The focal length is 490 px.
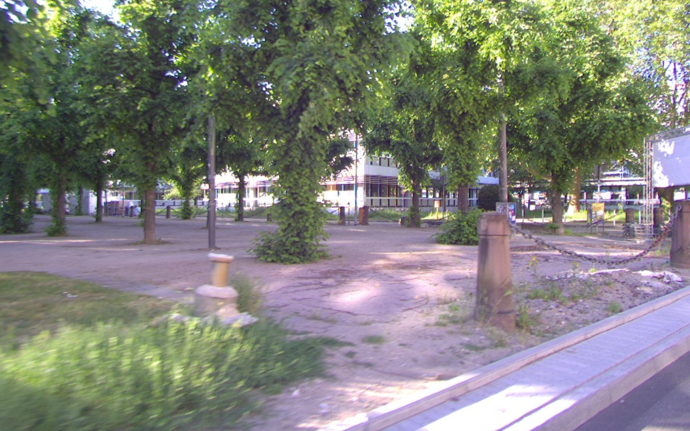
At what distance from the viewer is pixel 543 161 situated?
18.5 metres

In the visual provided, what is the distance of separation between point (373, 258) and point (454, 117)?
6.65 meters

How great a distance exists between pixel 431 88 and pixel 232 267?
27.8 feet

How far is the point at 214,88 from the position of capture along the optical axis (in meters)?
11.0

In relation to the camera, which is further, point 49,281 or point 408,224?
point 408,224

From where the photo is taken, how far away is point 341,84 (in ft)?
30.1

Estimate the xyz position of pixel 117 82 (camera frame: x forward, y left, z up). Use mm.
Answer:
(13719, 6550, 3678)

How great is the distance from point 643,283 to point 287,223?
653cm

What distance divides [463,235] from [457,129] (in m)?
3.32

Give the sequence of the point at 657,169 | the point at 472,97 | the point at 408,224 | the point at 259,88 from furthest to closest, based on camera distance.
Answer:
the point at 408,224 > the point at 657,169 > the point at 472,97 > the point at 259,88

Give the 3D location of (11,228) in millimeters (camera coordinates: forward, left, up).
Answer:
(22651, 15728, -589)

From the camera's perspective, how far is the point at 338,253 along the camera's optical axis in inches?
463

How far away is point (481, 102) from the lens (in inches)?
636

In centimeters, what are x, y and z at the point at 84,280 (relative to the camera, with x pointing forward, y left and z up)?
(779, 419, -100)

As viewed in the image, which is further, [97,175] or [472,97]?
[97,175]

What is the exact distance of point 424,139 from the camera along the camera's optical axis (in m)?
23.7

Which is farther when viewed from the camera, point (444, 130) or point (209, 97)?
point (444, 130)

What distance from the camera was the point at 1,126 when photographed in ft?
58.9

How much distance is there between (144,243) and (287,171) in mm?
6656

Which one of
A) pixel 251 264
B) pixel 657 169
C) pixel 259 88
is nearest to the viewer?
pixel 251 264

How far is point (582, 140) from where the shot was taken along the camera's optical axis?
19308 millimetres

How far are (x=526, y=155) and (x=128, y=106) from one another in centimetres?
1386

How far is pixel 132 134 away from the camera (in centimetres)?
1468
